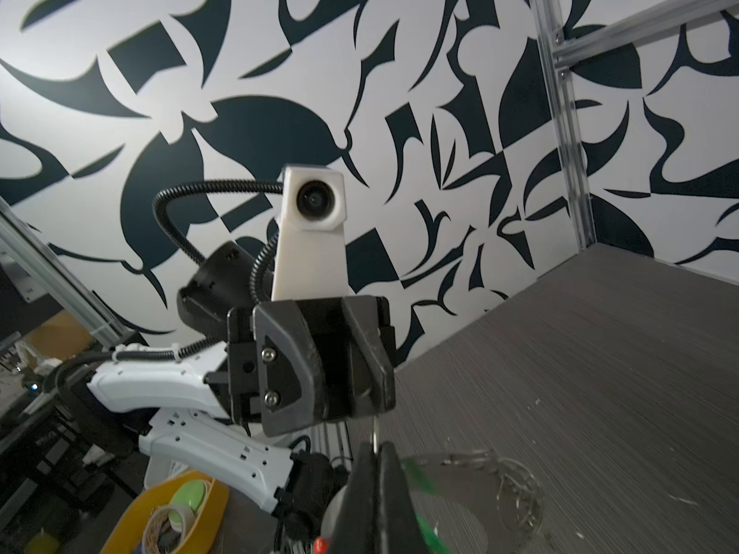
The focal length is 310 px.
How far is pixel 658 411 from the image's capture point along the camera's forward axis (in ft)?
1.364

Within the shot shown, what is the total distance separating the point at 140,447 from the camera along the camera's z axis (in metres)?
0.402

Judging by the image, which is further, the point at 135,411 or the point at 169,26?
the point at 169,26

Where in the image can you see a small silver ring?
(374, 431)

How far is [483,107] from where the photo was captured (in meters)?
0.651

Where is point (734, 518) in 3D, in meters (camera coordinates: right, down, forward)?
(0.377, 0.233, 0.312)

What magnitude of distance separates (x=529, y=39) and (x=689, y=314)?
563 mm

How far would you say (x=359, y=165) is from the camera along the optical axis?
0.635m

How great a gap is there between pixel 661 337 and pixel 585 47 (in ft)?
1.622

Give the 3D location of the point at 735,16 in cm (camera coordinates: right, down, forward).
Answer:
(47.1, -31.2, 39.6)

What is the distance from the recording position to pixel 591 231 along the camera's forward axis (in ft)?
2.538

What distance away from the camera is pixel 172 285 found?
2.076 ft

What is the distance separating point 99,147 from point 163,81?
0.151 meters

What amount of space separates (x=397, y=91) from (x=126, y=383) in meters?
0.612

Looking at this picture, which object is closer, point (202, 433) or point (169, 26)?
point (202, 433)

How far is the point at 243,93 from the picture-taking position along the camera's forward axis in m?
0.556

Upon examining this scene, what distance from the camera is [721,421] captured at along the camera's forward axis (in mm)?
376

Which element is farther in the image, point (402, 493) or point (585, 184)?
point (585, 184)
